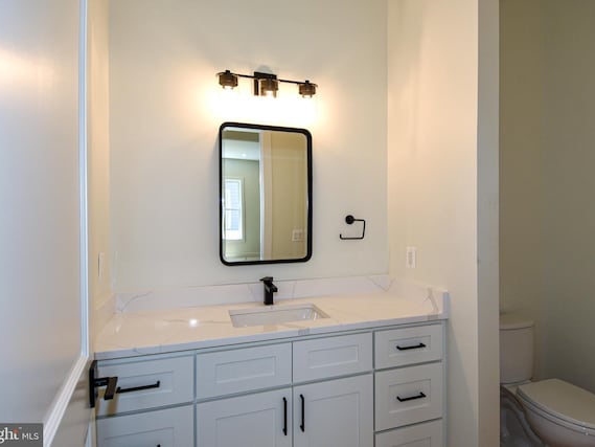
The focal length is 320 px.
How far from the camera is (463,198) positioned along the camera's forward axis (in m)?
1.49

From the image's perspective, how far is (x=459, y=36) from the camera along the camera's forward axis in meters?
1.50

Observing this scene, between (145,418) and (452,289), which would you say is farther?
(452,289)

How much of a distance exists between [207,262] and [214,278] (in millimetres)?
103

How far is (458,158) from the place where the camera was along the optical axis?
1.52m

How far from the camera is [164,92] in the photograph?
5.67ft

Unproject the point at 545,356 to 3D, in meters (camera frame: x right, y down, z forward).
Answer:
(1.83, 0.98, 2.32)

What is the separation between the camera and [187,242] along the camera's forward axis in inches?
69.4

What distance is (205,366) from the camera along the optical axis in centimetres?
128

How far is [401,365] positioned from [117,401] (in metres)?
1.22

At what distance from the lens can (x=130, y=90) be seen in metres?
1.67

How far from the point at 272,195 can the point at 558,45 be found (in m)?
2.30

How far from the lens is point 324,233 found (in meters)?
2.02

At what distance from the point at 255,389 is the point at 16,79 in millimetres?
1278

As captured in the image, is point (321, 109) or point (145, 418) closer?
point (145, 418)

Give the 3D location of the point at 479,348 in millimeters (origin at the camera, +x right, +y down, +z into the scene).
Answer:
(828, 566, 1431)

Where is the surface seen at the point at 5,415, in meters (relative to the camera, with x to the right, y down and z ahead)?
(-0.34, 0.23, 0.39)

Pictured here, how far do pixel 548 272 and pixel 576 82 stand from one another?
133 centimetres

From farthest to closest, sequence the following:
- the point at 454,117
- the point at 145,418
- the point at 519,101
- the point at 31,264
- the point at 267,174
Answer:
the point at 519,101
the point at 267,174
the point at 454,117
the point at 145,418
the point at 31,264

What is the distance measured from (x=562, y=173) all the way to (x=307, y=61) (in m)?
1.92

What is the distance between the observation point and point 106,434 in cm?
117

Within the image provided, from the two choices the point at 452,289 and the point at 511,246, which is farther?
the point at 511,246

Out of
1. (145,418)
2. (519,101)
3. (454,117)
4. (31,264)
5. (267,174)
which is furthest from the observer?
(519,101)
